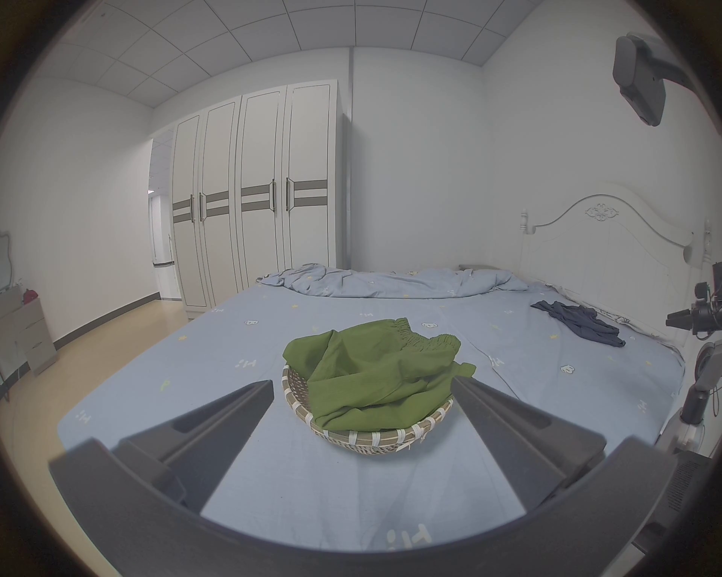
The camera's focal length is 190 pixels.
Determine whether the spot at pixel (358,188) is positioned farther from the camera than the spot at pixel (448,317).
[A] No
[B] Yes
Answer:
[B] Yes
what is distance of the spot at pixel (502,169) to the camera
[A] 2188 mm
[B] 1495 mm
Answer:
[B] 1495 mm
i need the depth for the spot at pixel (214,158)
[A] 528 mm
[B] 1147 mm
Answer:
[B] 1147 mm
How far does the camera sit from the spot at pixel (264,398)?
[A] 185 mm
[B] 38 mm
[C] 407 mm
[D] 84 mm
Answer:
[D] 84 mm
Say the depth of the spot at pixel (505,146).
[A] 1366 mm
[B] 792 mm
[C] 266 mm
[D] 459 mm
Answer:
[A] 1366 mm
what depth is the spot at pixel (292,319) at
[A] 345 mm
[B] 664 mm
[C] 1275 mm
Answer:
[B] 664 mm
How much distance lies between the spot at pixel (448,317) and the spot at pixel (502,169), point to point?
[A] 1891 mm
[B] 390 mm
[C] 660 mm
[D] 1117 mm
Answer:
[A] 1891 mm
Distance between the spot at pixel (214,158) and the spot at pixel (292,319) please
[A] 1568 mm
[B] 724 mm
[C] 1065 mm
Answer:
[A] 1568 mm
